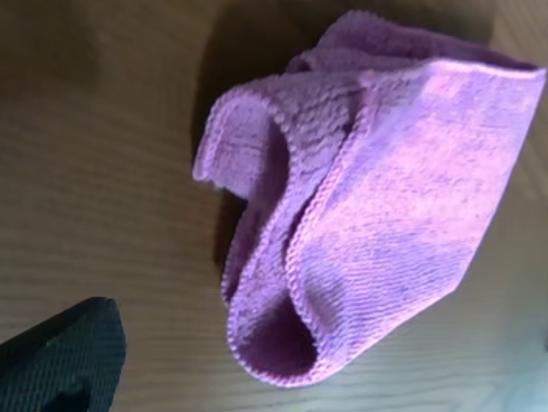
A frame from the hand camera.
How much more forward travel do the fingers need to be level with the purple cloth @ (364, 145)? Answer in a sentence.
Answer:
Along where the gripper points, the separation between its tips and the purple cloth @ (364, 145) is 6.2 cm.
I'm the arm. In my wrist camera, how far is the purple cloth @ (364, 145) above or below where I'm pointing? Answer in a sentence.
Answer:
In the wrist camera image, the vertical offset of the purple cloth @ (364, 145) from the gripper's pointing line is 0.8 cm up.
